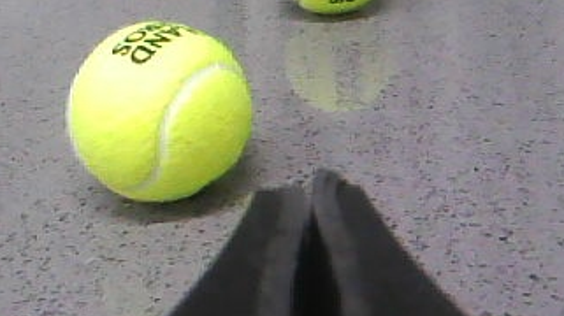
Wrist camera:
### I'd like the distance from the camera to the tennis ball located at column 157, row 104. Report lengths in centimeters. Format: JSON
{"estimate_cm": 30.1}

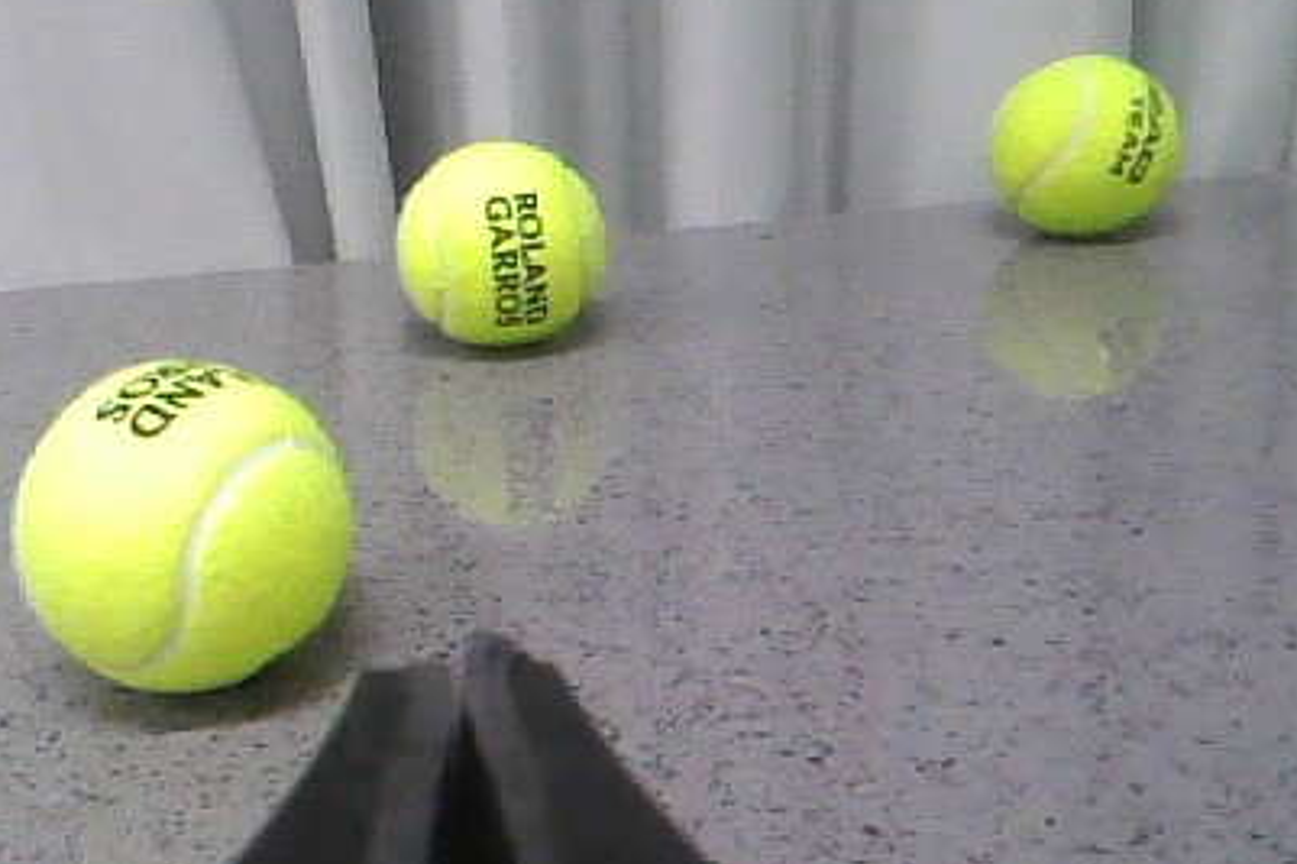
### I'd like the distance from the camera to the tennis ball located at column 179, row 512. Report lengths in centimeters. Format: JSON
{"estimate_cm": 30.1}

